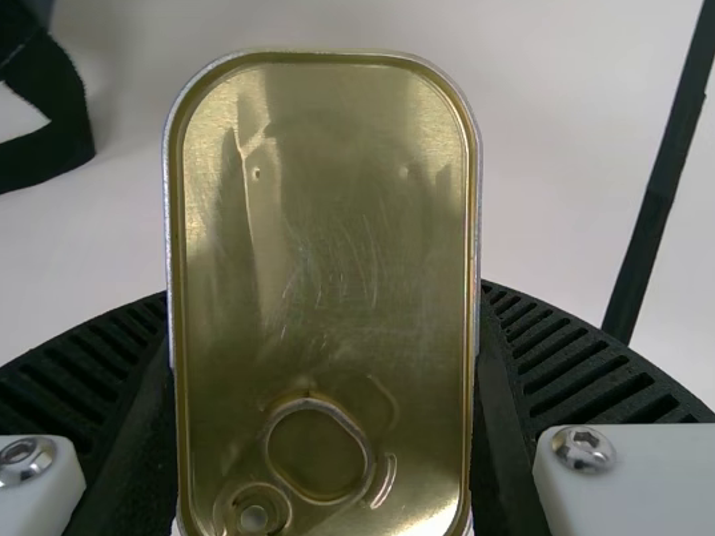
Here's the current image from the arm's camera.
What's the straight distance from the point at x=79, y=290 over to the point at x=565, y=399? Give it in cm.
24.6 centimeters.
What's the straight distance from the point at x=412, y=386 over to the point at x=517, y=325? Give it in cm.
2.5 centimeters.
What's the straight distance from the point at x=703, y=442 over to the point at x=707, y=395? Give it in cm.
29.2 centimeters.
